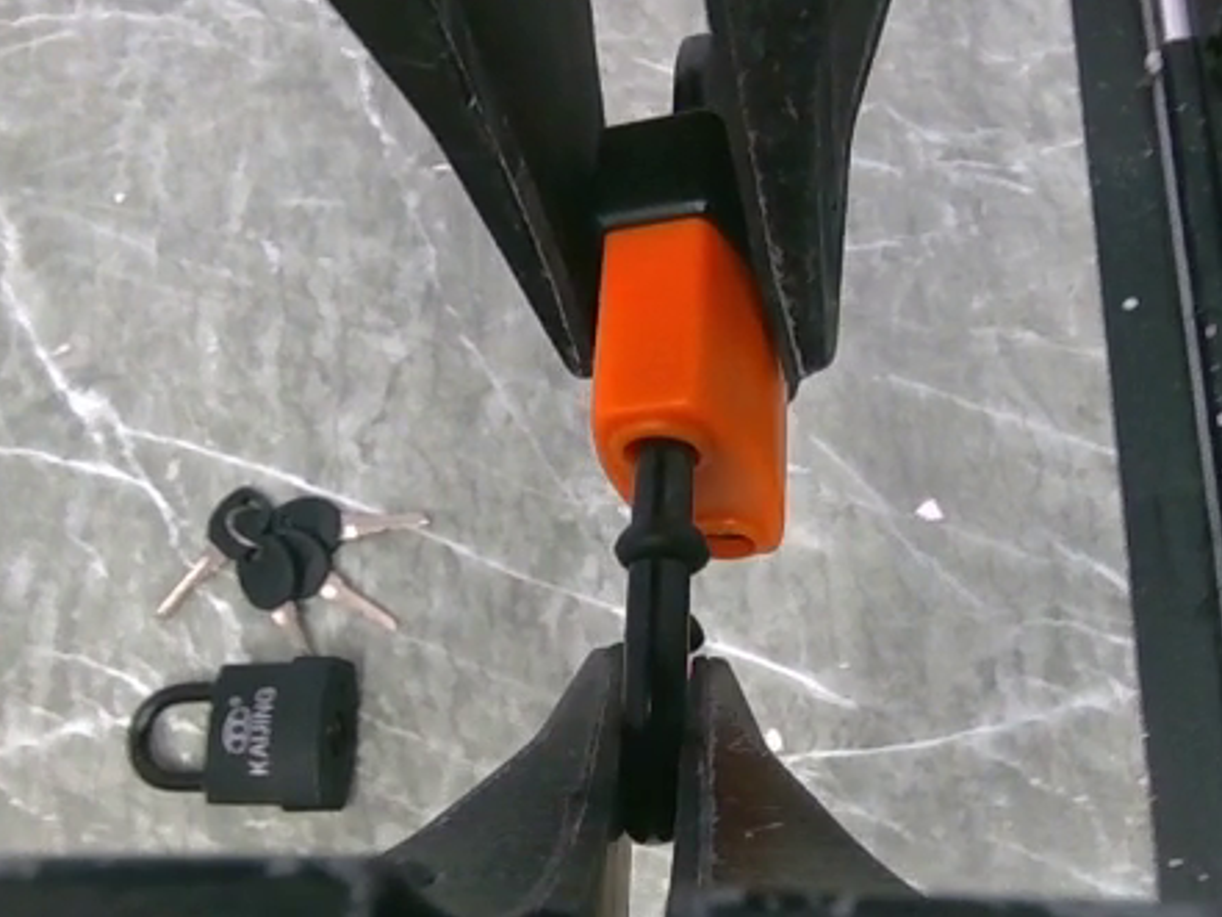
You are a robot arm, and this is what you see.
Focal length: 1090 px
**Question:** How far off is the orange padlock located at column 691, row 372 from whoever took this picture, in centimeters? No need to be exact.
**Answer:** 12 cm.

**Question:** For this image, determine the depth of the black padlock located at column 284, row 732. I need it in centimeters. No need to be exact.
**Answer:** 39 cm.

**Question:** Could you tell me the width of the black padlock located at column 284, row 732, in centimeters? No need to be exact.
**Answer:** 5 cm.

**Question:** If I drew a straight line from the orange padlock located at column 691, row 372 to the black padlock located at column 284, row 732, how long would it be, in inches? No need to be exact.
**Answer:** 13 in.

